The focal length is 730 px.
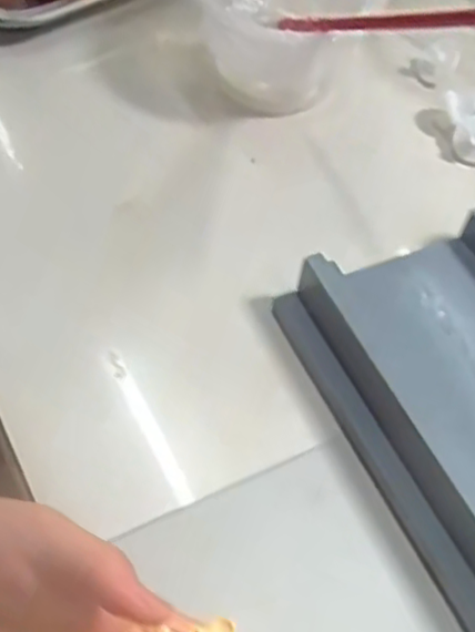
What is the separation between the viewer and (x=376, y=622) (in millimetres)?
295

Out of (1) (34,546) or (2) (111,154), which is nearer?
(1) (34,546)

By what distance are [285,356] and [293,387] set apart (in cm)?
1.8

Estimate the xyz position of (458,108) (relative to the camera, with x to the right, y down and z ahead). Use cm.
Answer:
(13.6, -12.6, 46.8)

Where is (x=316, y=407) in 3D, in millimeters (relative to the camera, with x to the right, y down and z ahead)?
(39, 45, 355)

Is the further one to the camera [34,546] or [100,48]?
[100,48]

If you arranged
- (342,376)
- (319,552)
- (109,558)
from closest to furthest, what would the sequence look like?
(109,558), (319,552), (342,376)

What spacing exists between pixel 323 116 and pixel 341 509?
26.8cm

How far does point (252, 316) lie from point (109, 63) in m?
0.201

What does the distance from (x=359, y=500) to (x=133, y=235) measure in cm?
19.4

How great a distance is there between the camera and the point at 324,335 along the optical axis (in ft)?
1.162

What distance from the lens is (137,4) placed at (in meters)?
0.494

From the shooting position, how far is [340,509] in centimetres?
32.1

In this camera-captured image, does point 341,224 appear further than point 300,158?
No

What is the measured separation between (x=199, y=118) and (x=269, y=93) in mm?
46

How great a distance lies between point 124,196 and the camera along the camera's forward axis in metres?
0.427

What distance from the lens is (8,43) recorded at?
491mm

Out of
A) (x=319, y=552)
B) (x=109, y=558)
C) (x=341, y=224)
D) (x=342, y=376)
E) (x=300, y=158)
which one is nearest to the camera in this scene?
(x=109, y=558)

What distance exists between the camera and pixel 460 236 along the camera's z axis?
0.410 metres

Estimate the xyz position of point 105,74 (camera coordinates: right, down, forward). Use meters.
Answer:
(-0.081, -0.147, 0.479)

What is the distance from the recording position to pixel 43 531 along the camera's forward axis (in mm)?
242

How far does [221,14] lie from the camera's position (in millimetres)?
424
